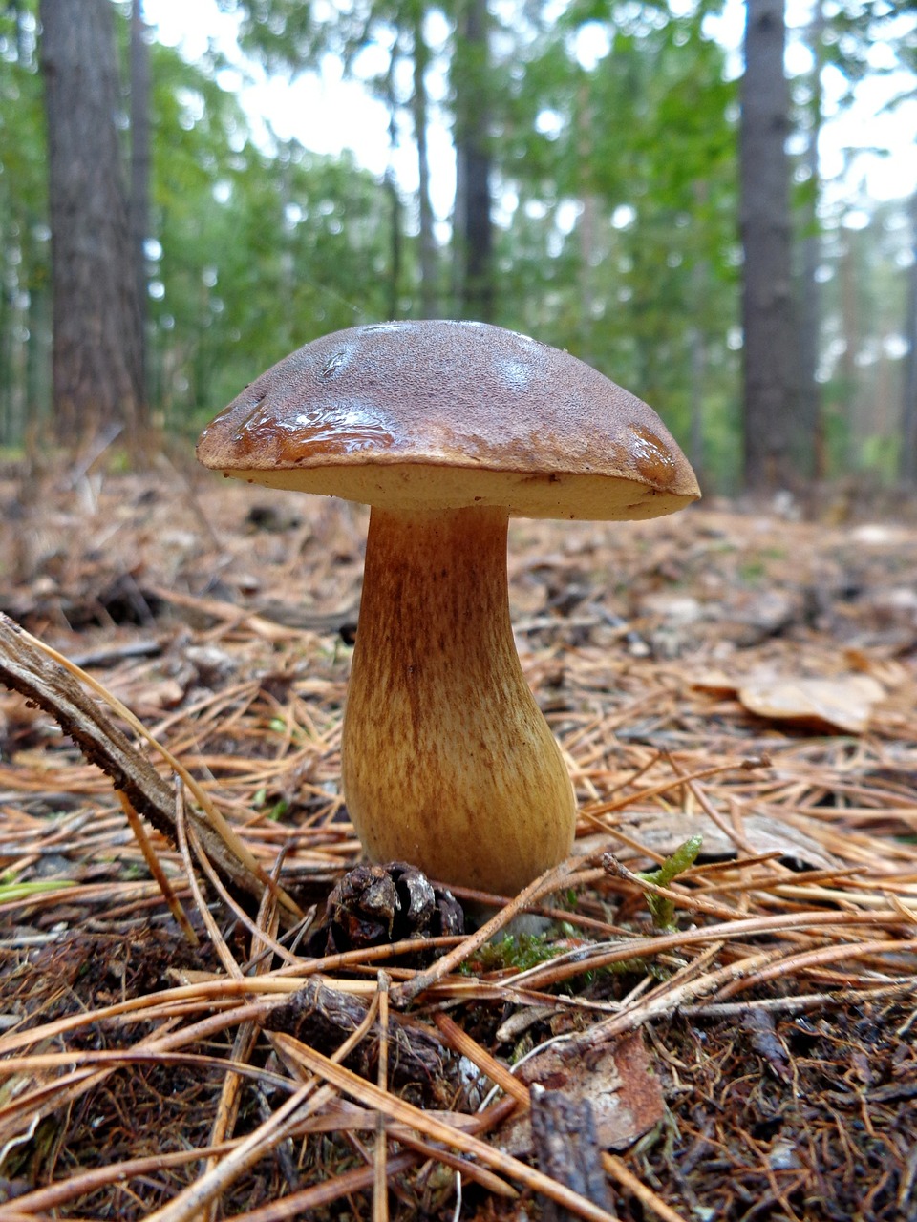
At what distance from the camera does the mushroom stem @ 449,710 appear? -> It's about 7.0 in away.
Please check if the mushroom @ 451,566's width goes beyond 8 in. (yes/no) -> no
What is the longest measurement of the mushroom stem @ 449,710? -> 2.9 in.
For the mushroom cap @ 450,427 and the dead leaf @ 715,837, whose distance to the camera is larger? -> It's the dead leaf.
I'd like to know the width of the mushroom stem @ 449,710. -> I'd say 1.4 in.
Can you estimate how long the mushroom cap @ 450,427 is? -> About 2.9 in, I think.
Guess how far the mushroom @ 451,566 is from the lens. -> Its depth is about 7.1 in.
